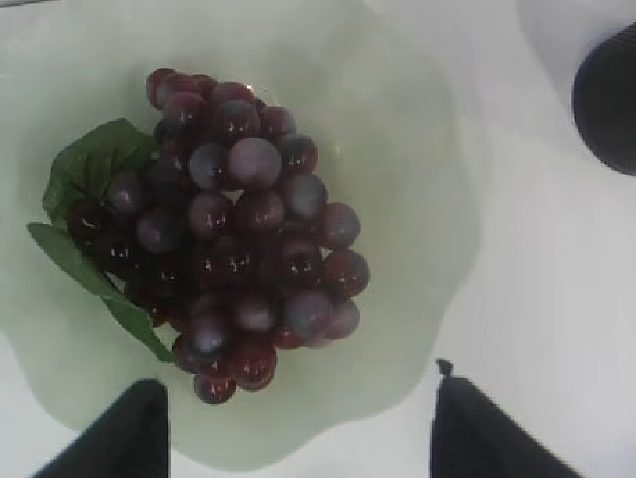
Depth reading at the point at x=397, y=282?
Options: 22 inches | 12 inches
12 inches
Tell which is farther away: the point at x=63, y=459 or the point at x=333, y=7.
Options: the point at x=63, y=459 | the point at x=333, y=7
the point at x=333, y=7
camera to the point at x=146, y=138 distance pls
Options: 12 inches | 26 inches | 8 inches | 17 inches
12 inches
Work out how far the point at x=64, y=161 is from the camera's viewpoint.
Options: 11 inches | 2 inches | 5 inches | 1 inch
11 inches
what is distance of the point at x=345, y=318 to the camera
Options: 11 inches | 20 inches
11 inches
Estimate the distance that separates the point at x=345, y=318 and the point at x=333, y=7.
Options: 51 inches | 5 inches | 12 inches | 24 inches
5 inches
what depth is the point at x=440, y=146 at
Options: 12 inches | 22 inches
12 inches
